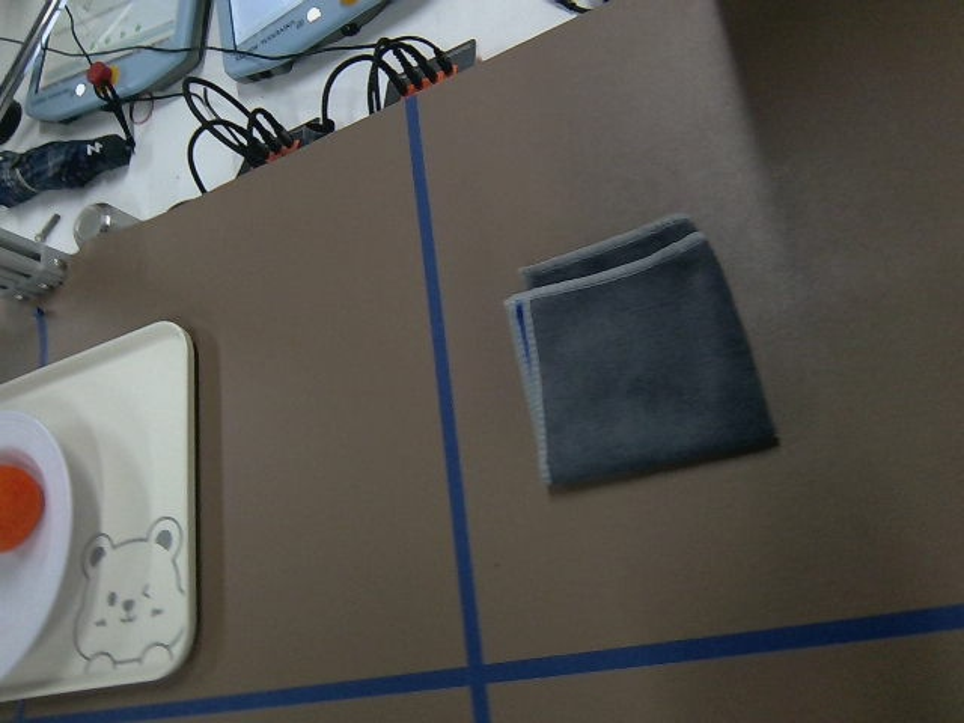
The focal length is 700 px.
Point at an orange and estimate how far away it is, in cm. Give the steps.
Location: (21, 496)
Endpoints: (21, 470), (21, 543)
Span in pixels = 543 − 470 = 73 px
Real span ≈ 5.8 cm
Depth = focal length × real span ÷ span in pixels = 700 × 5.8 ÷ 73 = 55.6 cm
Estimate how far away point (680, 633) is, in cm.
35.0
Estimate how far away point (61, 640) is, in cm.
52.9
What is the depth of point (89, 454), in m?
0.569
